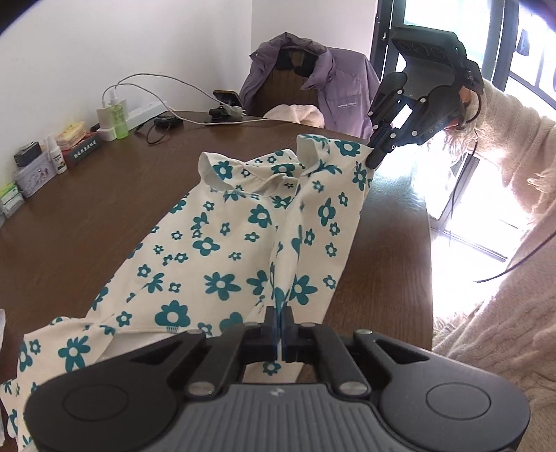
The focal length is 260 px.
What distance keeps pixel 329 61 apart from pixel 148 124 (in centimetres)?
60.6

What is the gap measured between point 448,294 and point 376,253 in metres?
1.176

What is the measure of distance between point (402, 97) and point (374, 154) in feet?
0.296

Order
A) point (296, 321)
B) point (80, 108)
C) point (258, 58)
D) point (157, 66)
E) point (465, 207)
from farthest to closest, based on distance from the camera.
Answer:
1. point (465, 207)
2. point (258, 58)
3. point (157, 66)
4. point (80, 108)
5. point (296, 321)

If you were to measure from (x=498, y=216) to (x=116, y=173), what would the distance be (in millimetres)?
1837

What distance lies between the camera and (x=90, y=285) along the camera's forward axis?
0.224 meters

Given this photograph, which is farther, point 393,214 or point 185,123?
point 185,123

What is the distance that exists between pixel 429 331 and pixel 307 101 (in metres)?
0.835

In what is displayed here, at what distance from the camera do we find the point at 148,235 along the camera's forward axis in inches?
10.34

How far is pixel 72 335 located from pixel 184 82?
36.17 inches

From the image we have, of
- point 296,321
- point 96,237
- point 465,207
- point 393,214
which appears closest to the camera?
point 296,321

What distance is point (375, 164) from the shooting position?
0.898ft

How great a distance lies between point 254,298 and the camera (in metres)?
0.219

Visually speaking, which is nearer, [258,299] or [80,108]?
[258,299]

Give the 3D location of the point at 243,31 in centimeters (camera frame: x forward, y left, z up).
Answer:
(88.3, 16.4, 103.5)

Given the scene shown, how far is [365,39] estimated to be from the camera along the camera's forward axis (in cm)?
83.7

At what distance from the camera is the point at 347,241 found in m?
0.260

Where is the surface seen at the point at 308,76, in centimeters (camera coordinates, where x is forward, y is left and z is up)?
(76.2, -10.7, 61.8)

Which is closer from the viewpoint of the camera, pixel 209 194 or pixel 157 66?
pixel 209 194

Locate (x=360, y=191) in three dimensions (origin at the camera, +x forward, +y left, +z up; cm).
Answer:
(26.9, -9.1, 6.6)

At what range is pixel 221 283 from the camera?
0.737 feet

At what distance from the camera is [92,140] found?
0.442 metres

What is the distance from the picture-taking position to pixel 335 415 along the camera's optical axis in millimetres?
49
